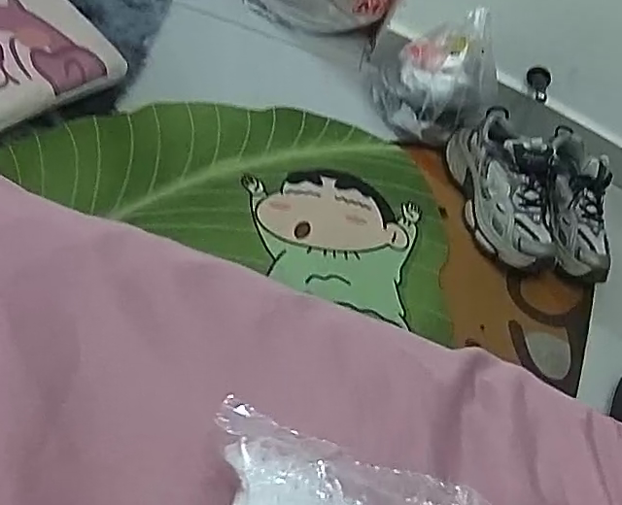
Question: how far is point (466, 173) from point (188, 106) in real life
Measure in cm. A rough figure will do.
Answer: Roughly 40 centimetres

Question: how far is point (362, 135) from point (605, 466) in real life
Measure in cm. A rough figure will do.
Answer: Roughly 81 centimetres

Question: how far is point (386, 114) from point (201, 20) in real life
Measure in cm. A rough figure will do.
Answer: Roughly 32 centimetres

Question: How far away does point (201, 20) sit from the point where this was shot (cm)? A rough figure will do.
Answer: Roughly 109 centimetres

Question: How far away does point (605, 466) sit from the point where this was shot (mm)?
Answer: Roughly 257 millimetres

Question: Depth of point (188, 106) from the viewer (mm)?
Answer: Roughly 952 millimetres

